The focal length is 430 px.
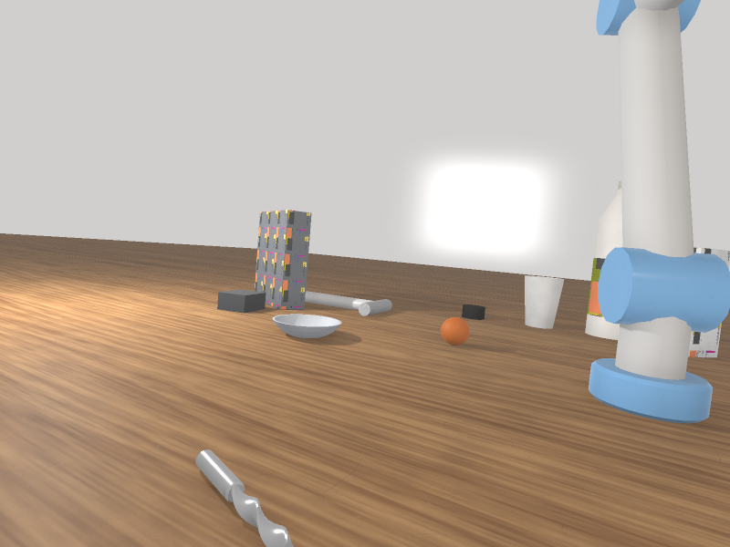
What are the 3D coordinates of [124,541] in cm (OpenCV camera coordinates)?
(-10.4, 11.5, 18.5)

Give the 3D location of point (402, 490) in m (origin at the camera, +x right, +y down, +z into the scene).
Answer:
(0.021, 0.123, 0.242)

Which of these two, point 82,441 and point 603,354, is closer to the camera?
point 82,441

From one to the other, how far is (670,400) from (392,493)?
301 millimetres

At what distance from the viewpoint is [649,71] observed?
1.523ft

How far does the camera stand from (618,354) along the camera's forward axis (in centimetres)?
44.3

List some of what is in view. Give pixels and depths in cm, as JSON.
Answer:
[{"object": "hammer", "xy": [349, 303], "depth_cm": 92.4}, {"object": "bowl", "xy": [307, 322], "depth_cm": 67.5}, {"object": "cup", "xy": [541, 300], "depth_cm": 89.0}]

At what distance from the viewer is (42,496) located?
21.0 cm

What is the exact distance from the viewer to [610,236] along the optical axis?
83.5cm

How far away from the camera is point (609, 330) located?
83.3 cm

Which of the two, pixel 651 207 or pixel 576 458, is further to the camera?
pixel 651 207

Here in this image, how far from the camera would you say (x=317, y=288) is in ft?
4.342

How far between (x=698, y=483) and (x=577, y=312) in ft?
3.532

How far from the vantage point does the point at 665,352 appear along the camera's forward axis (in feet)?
1.335

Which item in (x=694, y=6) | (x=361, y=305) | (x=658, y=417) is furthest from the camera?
(x=361, y=305)

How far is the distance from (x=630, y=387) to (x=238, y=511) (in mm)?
368

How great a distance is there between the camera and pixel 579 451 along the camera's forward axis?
0.313 meters

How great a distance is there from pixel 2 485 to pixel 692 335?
0.876m
